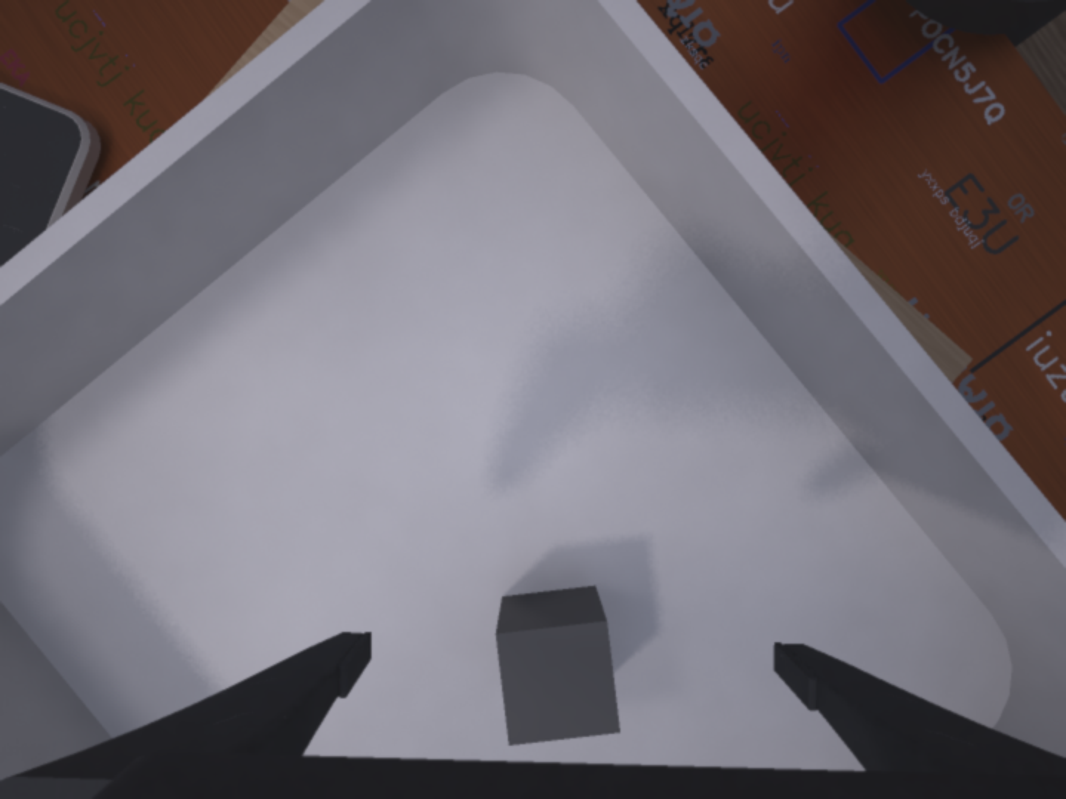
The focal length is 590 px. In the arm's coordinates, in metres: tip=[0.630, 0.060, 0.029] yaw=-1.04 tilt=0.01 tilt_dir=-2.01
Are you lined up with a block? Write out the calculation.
Block: at (555, 666)
Where the gripper would land: (561, 577)
Gap right in the image ≈ -0.003 m
Gap up in the image ≈ -0.017 m
Image right, in the arm's axes = (cos(yaw), sin(yaw)) = (cos(-1.04), sin(-1.04)) = (0.506, -0.862)
Image up, in the arm's axes = (-sin(yaw), cos(yaw)) = (0.862, 0.506)
Move = gap right · image right + gap up · image up = -0.003 · (0.506, -0.862) + (-0.017) · (0.862, 0.506) = (-0.016, -0.006) m
Target = tip + move = (0.630, 0.060) + (-0.016, -0.006) = (0.614, 0.054) m
Length of the move = √((-0.016)² + (-0.006)²) = 0.017 m
Lined up (within 0.02 m)? 0.017 < 0.02, so yes
